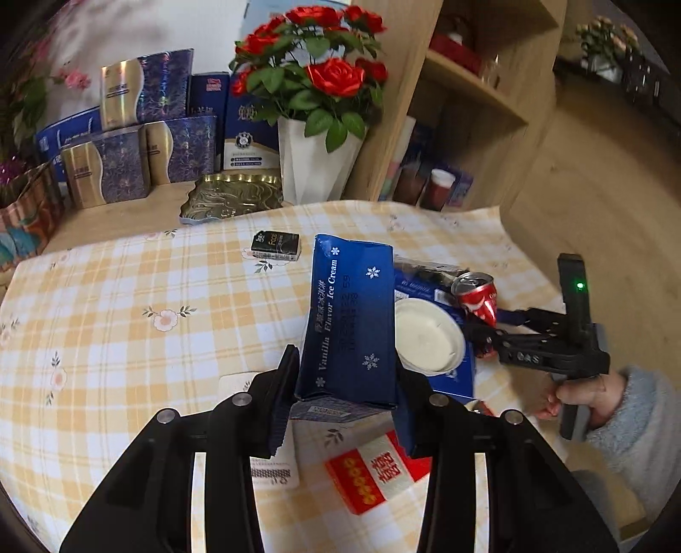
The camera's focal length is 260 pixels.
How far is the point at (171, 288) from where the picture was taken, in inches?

11.0 inches

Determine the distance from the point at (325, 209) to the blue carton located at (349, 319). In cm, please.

40.6 centimeters

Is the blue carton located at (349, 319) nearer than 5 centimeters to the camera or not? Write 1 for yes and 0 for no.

0

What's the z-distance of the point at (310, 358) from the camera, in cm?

9.2 centimeters

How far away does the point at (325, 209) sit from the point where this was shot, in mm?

478 millimeters

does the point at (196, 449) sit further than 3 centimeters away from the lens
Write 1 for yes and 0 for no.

1

